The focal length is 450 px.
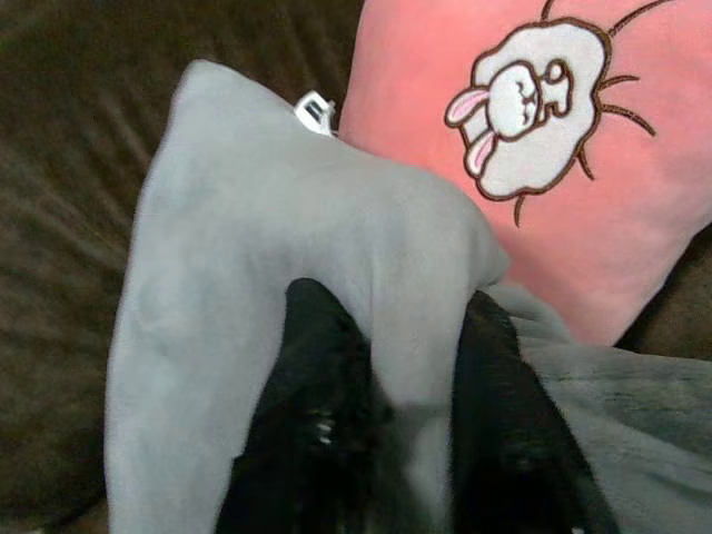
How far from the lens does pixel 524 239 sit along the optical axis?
23.3 centimetres

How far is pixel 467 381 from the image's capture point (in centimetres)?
6.3

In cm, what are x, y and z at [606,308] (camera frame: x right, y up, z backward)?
(13.8, -2.6, -24.6)

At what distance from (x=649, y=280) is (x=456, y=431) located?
23.0 centimetres

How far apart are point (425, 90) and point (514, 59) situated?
0.05 m

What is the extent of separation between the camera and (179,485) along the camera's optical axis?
13.1cm

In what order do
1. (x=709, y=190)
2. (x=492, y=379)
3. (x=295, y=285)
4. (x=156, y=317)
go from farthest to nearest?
(x=709, y=190) > (x=156, y=317) > (x=295, y=285) > (x=492, y=379)

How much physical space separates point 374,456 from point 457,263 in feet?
0.11

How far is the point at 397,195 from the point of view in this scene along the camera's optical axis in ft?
0.28

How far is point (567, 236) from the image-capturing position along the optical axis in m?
0.23

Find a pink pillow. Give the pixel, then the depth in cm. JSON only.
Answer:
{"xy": [567, 144], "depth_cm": 20.9}

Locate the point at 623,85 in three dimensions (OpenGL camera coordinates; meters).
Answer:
(0.115, 0.076, -0.193)

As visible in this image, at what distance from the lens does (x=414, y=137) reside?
10.08 inches

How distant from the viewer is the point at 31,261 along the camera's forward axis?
407 mm

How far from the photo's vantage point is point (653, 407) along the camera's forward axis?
0.266 ft

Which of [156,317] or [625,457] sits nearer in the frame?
[625,457]

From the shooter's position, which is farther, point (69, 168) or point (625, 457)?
point (69, 168)

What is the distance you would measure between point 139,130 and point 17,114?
9.8 cm
